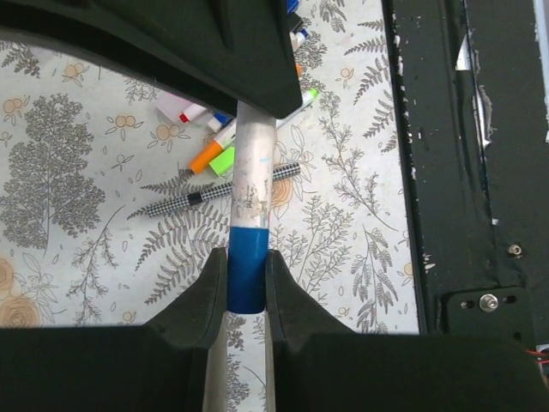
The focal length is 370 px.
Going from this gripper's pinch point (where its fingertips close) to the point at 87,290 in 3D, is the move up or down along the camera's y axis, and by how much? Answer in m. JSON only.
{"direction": "down", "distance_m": 0.050}

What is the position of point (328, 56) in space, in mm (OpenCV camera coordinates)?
(46, -127, 316)

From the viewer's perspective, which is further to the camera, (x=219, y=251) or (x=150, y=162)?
(x=150, y=162)

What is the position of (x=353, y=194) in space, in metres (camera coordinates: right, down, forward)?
(0.066, -0.010, 0.314)

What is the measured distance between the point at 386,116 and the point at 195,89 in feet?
0.755

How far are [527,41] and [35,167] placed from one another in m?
0.430

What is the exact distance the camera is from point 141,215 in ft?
0.991

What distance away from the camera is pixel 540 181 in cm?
32.0

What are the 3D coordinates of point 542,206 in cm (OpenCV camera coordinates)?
(22.5, 0.0, 32.0)

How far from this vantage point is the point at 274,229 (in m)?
0.309

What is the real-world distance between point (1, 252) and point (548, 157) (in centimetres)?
46.8

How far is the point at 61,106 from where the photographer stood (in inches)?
11.83

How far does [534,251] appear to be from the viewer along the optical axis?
31.8cm

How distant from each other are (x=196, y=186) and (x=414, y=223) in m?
0.186

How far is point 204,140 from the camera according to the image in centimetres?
30.7

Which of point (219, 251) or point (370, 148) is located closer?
point (219, 251)

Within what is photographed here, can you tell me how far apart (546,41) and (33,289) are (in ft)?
1.578

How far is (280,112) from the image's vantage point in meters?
0.126

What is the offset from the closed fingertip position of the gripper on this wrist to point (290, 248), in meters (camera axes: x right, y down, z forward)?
(0.023, 0.015, 0.160)

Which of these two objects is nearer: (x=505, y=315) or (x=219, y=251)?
(x=219, y=251)

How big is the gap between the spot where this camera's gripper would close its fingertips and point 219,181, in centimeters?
16.8

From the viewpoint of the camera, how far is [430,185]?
31.7cm

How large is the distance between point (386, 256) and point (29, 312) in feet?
0.992

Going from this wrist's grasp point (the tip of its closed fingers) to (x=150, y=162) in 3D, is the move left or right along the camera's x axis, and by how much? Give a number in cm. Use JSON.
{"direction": "left", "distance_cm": 9.4}

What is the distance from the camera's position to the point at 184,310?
84 millimetres
